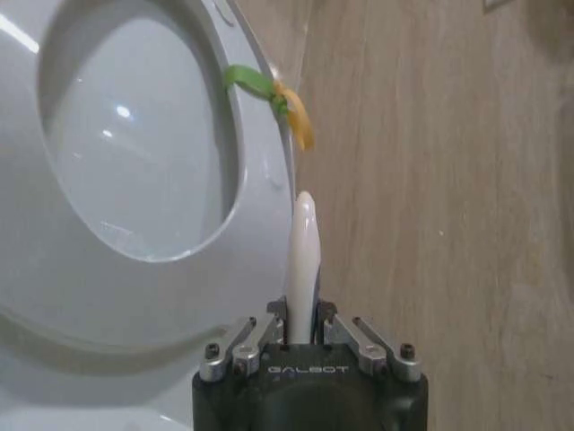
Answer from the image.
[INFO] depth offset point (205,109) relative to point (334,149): -39 centimetres
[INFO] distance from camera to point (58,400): 26 centimetres
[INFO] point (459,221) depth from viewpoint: 52 centimetres
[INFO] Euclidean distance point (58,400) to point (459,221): 60 centimetres
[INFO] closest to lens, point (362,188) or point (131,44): Point (131,44)
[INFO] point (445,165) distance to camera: 57 centimetres
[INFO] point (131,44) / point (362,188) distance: 52 centimetres
